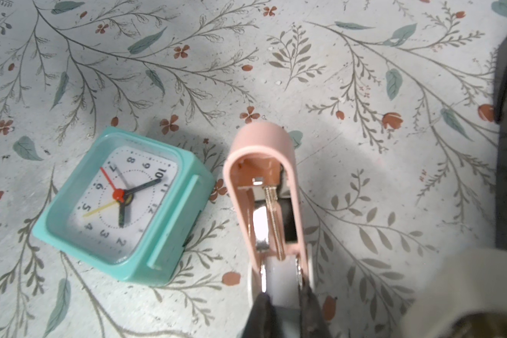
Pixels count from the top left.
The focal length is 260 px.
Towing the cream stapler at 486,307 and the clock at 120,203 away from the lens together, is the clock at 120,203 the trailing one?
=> no
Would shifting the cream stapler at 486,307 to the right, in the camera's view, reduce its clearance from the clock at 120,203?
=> no
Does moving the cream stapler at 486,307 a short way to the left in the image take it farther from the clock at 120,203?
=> no
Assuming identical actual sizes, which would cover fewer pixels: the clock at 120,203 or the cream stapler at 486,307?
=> the clock
